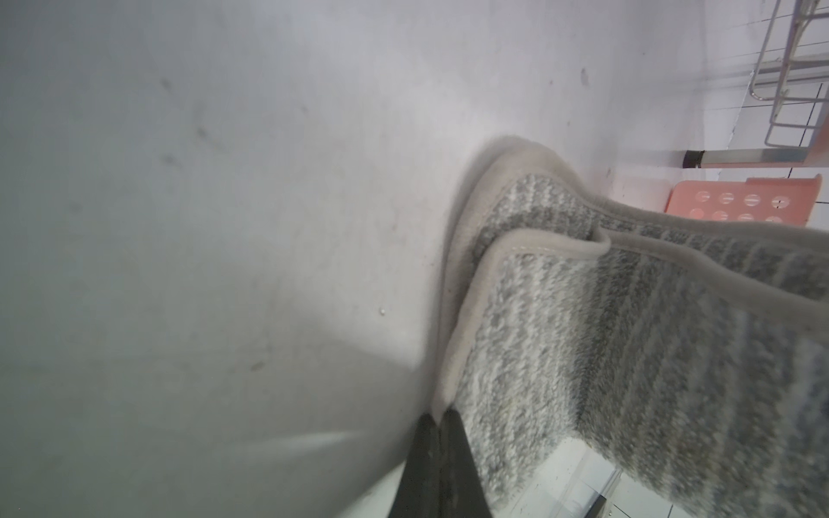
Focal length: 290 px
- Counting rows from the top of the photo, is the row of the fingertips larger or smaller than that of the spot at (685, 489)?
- The row number is smaller for the fingertips.
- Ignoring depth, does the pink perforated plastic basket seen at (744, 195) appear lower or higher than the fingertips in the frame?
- The pink perforated plastic basket seen at (744, 195) is higher in the frame.
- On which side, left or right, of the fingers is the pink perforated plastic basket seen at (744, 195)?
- Looks like right.
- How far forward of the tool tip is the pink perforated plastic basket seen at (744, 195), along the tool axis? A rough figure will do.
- Something like 15cm.
